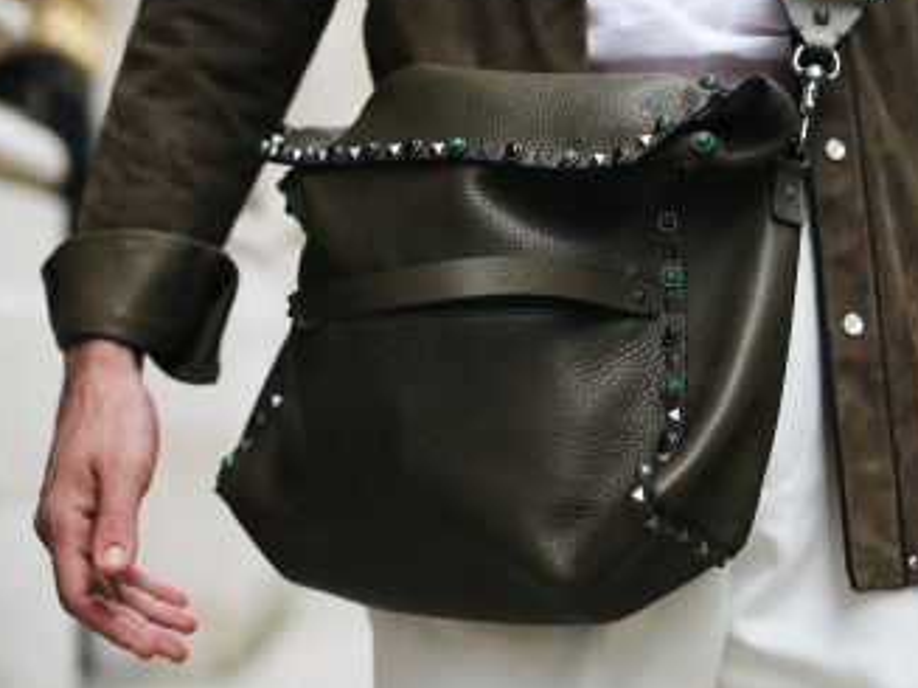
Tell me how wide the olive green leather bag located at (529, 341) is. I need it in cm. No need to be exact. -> about 32 cm
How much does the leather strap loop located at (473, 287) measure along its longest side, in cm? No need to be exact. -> about 19 cm
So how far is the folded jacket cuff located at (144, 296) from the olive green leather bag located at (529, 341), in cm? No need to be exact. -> about 29 cm
